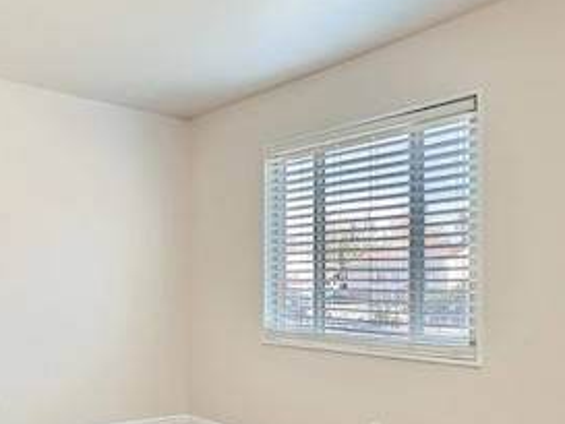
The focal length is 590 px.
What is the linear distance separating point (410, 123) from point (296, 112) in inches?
39.3

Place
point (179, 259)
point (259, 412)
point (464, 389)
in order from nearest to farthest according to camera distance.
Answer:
1. point (464, 389)
2. point (259, 412)
3. point (179, 259)

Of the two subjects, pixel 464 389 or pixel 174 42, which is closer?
pixel 464 389

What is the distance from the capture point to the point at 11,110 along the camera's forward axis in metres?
4.17

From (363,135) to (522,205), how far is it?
1.13 metres

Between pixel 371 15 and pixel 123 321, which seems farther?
pixel 123 321

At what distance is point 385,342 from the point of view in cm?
341

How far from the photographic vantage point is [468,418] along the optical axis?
2956mm

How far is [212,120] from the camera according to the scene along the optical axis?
16.2 ft

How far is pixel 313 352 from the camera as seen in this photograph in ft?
12.6

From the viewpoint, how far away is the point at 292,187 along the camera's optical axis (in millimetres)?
4231

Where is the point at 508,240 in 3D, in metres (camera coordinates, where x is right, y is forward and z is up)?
(1.10, 2.93, -0.16)

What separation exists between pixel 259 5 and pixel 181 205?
230 cm

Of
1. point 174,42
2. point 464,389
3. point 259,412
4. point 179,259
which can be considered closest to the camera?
point 464,389

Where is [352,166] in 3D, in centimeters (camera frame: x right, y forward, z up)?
(43, 379, 27)

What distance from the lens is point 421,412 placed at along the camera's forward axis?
125 inches

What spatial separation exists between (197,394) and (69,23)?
9.76ft

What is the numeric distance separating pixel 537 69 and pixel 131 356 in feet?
11.4

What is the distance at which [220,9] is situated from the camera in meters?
3.13

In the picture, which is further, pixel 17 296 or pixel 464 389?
pixel 17 296

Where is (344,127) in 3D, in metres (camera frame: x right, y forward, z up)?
(0.38, 3.82, 0.51)

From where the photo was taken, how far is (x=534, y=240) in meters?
2.84

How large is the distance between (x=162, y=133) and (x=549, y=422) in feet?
11.8
